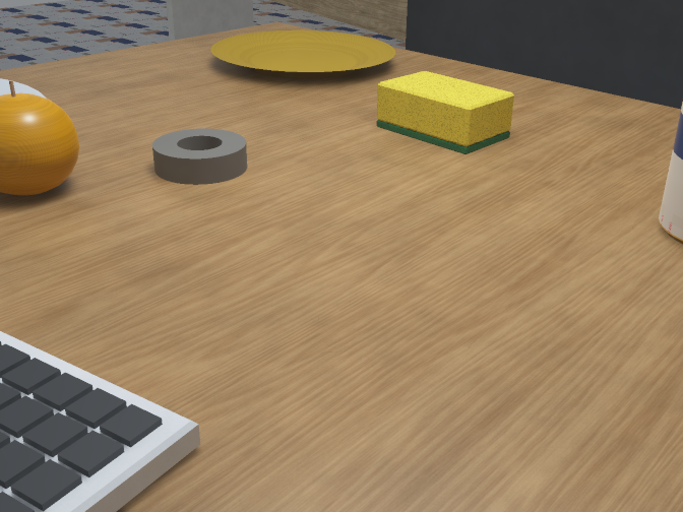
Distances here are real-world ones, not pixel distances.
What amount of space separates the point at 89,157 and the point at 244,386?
319 mm

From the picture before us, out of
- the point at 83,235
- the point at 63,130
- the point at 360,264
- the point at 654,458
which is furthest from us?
the point at 63,130

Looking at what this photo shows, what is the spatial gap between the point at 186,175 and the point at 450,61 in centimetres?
44.5

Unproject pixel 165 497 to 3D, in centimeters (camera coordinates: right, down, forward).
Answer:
(-6.4, 8.8, 29.7)

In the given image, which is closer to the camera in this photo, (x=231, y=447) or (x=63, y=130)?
(x=231, y=447)

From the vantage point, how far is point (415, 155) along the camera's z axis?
2.052 feet

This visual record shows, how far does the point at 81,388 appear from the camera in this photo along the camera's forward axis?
1.074ft

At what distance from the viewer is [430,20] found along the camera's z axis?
4.178 ft

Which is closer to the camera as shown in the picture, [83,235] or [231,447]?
[231,447]

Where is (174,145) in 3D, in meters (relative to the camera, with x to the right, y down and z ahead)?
(-0.119, -0.079, 0.580)

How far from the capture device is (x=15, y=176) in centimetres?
51.4

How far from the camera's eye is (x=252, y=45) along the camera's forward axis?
90.9 cm

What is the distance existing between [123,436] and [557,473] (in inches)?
6.49

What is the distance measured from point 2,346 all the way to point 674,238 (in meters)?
0.38

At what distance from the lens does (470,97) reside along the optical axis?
637 mm

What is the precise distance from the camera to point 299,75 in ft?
2.68

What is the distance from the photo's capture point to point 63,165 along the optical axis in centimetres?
52.9
